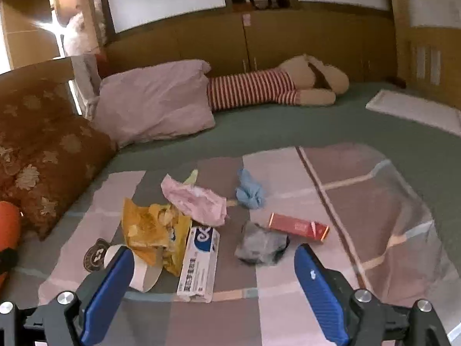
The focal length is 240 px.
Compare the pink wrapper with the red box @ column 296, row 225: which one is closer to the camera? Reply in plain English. Comparing how far the pink wrapper and the red box @ column 296, row 225 are from the camera, the nearer is the red box.
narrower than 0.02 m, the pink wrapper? no
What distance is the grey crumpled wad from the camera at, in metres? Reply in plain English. The picture puts the grey crumpled wad at a depth of 0.327 m.
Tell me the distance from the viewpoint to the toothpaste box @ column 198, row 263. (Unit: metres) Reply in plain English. The camera sees the toothpaste box @ column 198, row 263 at a depth of 0.342 m.
